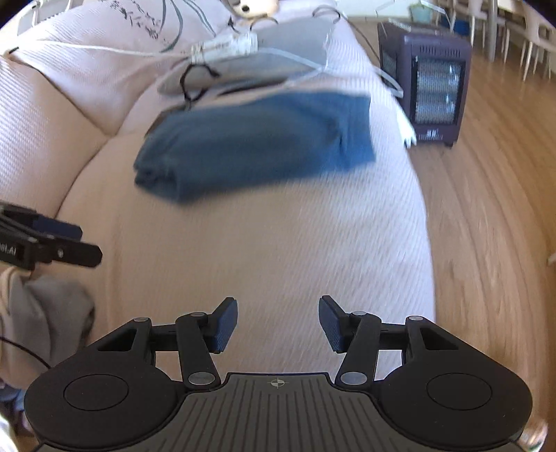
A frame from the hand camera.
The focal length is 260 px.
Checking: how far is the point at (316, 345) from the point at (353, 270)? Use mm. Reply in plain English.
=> Straight-line distance, the point at (316, 345) to the point at (353, 270): 68 millimeters.
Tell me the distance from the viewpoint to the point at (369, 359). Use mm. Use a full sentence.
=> The camera sees the point at (369, 359) at a depth of 64 millimeters.
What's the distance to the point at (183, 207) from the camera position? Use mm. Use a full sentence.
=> In camera coordinates, the point at (183, 207) has a depth of 287 millimeters.
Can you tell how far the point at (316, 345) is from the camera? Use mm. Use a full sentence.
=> The camera sees the point at (316, 345) at a depth of 187 millimeters.
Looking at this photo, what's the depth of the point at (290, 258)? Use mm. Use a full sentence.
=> The image puts the point at (290, 258) at a depth of 224 millimeters.
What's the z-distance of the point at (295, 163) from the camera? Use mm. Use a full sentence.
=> The point at (295, 163) appears at a camera distance of 240 millimeters.
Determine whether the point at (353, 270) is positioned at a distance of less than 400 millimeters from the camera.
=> yes
